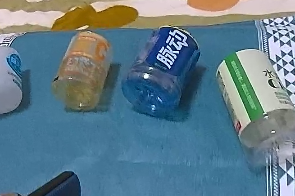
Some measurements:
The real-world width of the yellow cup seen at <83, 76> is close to 5.7 cm.
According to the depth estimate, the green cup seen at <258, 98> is 30.0 cm from the camera.
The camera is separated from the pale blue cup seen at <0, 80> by 37.0 cm.
